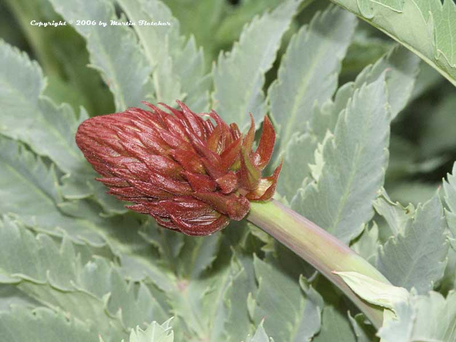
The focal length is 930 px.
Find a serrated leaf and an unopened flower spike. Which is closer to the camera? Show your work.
Serrated leaf: pixel (350, 166), depth ≈ 49.8 cm
Unopened flower spike: pixel (180, 164), depth ≈ 44.2 cm
Depths: 44.2 < 49.8
Closer to the camera: unopened flower spike
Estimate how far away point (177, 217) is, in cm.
44.7
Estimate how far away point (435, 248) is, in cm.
46.7
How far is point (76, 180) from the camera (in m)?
0.583
